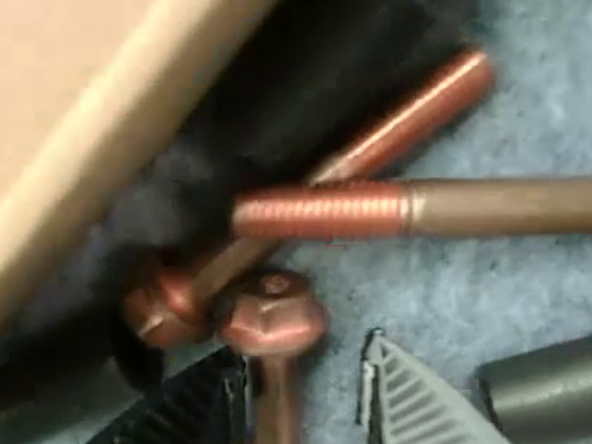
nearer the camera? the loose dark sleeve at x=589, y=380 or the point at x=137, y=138 point at x=137, y=138
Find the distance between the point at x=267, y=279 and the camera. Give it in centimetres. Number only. 11.6
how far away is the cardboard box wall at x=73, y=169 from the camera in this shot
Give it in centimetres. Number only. 6.6
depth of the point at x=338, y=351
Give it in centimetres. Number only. 12.7
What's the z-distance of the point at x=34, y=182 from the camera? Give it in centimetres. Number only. 6.7
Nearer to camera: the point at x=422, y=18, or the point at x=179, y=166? point at x=422, y=18
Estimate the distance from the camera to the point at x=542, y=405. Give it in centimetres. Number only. 11.2
